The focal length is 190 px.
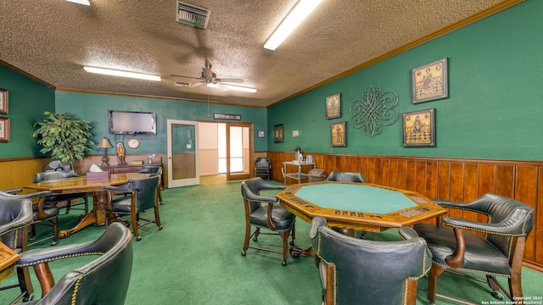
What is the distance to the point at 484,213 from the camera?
1.64 m

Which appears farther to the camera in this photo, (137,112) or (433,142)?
(137,112)

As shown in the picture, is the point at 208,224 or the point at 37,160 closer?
the point at 208,224

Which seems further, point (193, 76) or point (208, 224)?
point (193, 76)

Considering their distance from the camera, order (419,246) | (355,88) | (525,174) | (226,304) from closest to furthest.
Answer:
(419,246)
(226,304)
(525,174)
(355,88)

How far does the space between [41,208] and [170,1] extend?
291 cm

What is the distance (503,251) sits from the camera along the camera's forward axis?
1.41 m

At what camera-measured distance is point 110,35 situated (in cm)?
265

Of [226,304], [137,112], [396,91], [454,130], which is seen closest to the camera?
[226,304]

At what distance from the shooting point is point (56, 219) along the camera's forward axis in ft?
8.27

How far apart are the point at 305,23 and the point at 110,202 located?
3.55 m

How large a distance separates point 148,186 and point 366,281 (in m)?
2.92

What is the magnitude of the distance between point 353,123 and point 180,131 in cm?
520

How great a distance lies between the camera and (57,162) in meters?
4.42

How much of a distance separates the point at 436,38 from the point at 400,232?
118 inches

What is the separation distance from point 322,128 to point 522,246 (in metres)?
3.71

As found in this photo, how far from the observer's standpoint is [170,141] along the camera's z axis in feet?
19.9

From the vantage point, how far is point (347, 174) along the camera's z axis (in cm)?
278

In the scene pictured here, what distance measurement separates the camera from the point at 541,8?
1895mm

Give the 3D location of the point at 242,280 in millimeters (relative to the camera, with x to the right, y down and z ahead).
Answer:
(-281, 1233, 1837)

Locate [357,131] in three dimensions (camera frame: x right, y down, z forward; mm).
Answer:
(1742, -420, 3873)

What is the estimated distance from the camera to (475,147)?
236cm

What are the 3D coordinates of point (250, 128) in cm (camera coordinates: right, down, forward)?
(-80, -93, 736)
